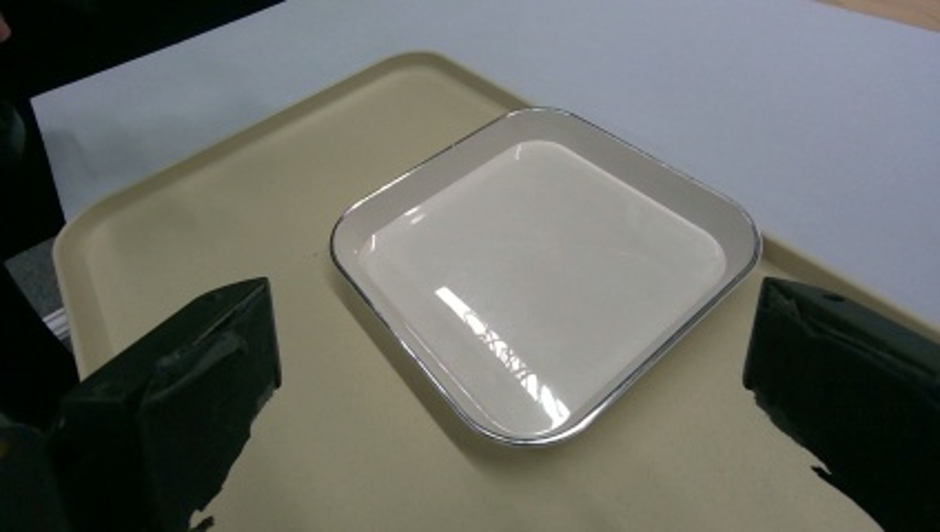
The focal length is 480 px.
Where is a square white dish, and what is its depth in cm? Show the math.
Pixel: (544, 253)
Opposite edges: (417, 361), (648, 156)
Apparent size = √((648 - 417)² + (361 - 156)²) = 309 px
True size ≈ 15.0 cm
Distance from the camera = focal length × true size / apparent size = 480 × 15.0 / 309 = 23.3 cm
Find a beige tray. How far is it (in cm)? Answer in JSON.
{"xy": [364, 459], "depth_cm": 18.2}
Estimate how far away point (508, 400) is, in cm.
18.8
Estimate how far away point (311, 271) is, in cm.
24.5
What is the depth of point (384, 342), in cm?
21.3
